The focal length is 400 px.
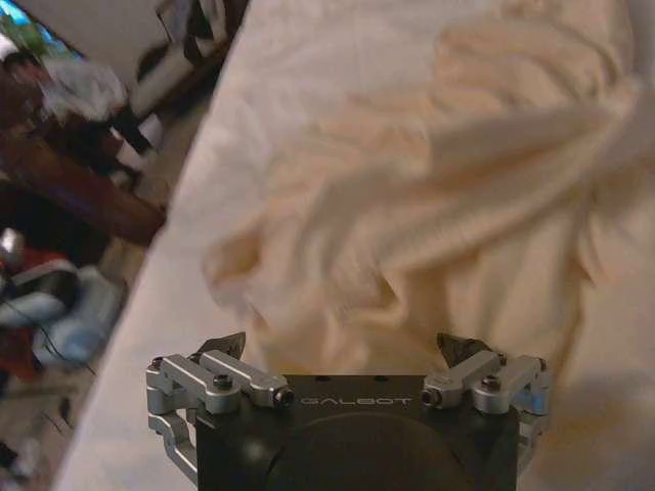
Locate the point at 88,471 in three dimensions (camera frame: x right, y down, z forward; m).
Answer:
(-0.244, 0.235, 0.417)

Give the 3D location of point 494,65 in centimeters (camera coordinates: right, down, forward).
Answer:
(13.0, -13.7, 29.8)

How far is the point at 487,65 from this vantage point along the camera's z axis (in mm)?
301

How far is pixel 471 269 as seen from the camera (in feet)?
0.675

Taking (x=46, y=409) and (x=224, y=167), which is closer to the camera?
(x=224, y=167)

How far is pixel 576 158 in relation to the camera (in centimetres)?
18.7

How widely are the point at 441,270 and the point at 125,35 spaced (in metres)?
4.393

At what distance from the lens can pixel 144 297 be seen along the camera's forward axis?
544 millimetres

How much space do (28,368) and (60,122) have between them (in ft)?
6.317

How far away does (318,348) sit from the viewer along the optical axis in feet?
0.801

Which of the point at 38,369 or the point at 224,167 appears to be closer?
the point at 224,167

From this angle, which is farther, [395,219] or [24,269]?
[24,269]

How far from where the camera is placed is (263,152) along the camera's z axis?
571 millimetres

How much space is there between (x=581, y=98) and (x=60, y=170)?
80.6cm

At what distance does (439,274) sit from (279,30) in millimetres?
754

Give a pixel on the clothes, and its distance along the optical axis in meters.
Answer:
(440, 205), 0.211 meters

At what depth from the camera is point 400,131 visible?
22.9 centimetres

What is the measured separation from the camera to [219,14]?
107.79 inches
